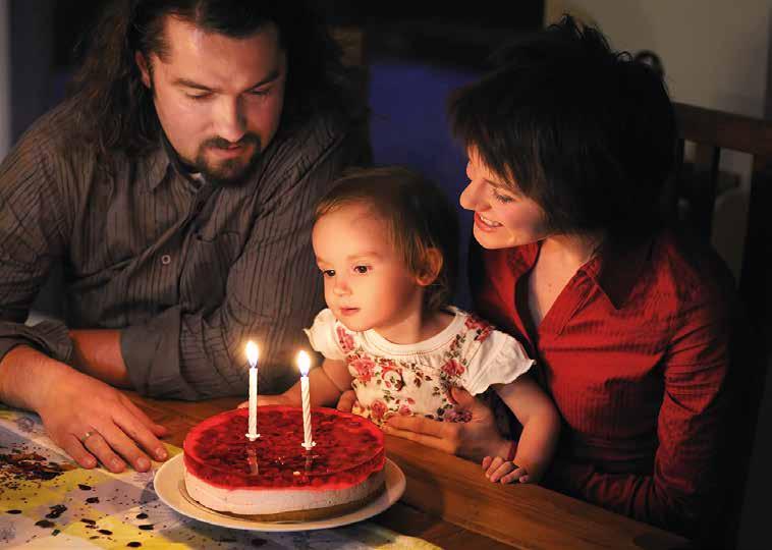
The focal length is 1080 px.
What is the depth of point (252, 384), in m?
1.482
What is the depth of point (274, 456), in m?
1.414
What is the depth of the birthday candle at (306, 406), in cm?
144.6
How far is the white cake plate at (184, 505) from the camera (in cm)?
141.3
